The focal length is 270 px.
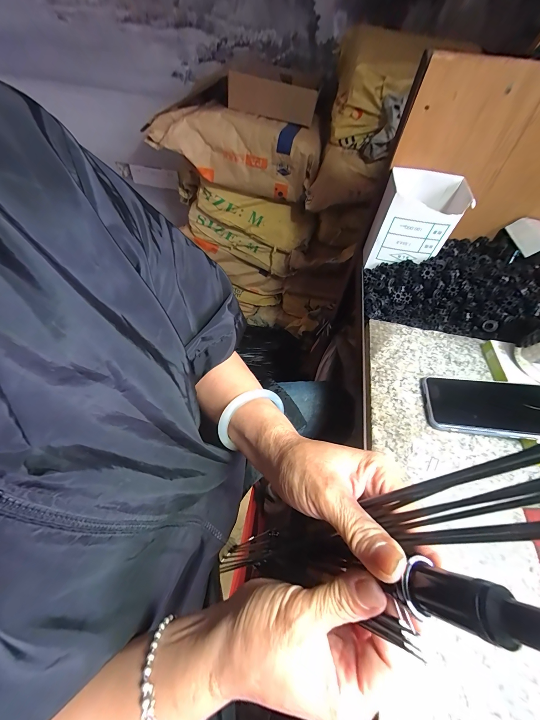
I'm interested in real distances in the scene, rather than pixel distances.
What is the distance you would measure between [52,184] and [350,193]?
0.889m

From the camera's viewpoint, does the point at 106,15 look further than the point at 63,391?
Yes

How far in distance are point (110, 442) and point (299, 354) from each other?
44.61 inches

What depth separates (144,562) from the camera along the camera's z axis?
0.242m

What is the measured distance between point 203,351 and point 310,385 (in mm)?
287

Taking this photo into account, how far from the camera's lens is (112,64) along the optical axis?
1129 mm

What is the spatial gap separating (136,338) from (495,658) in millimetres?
373

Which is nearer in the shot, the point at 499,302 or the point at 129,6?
the point at 499,302

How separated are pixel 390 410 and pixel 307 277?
3.076 feet

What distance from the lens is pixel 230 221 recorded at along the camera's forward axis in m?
1.034

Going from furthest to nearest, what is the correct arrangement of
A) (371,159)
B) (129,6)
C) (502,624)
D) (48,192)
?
(129,6) > (371,159) > (48,192) > (502,624)

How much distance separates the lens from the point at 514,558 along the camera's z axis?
0.848 feet

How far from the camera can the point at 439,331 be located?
43.6 cm

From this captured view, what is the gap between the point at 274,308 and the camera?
139.8 cm

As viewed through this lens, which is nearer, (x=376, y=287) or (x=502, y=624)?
(x=502, y=624)

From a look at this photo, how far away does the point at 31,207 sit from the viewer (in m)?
0.144

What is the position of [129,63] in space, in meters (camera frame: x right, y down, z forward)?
(-0.579, -1.218, 1.116)

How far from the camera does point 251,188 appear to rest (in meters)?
0.922

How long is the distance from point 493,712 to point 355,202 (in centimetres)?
100.2

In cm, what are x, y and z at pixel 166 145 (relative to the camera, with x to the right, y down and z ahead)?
(-31.9, -65.9, 83.5)

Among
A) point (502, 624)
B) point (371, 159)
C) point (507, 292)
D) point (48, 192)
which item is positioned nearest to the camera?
point (502, 624)

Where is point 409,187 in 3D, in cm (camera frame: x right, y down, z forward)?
(24.6, -30.4, 48.0)

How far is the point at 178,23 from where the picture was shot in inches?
39.52
